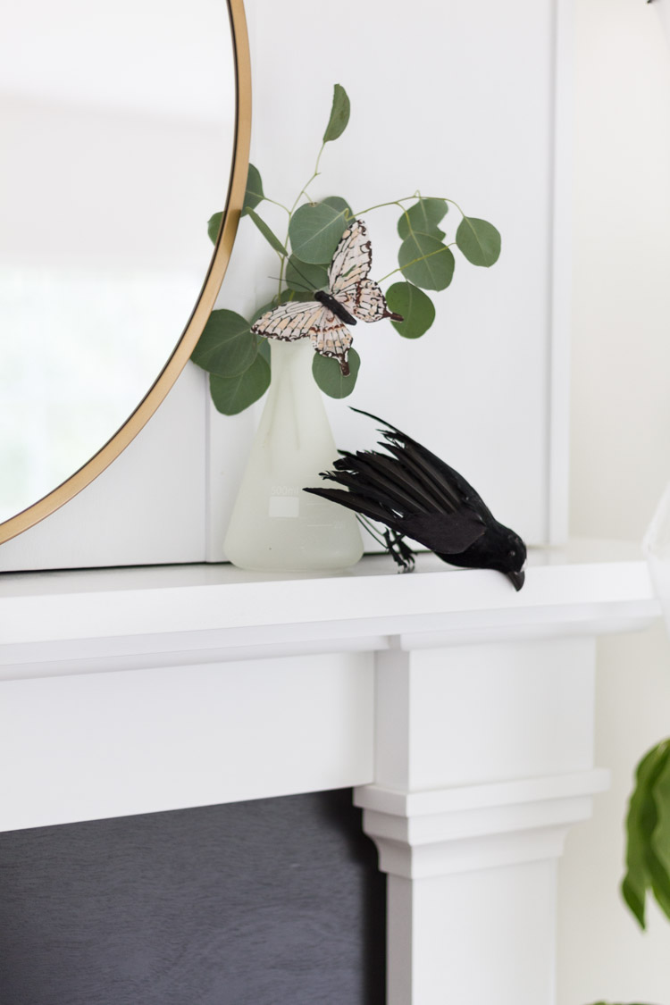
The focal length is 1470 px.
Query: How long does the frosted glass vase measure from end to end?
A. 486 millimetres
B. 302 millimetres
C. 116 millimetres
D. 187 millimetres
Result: D.
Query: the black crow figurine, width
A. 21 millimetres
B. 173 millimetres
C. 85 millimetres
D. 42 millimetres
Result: C.
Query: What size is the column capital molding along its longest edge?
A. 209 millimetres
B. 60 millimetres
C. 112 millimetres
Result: A.
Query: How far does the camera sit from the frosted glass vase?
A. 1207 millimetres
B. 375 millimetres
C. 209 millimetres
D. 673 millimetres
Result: A.
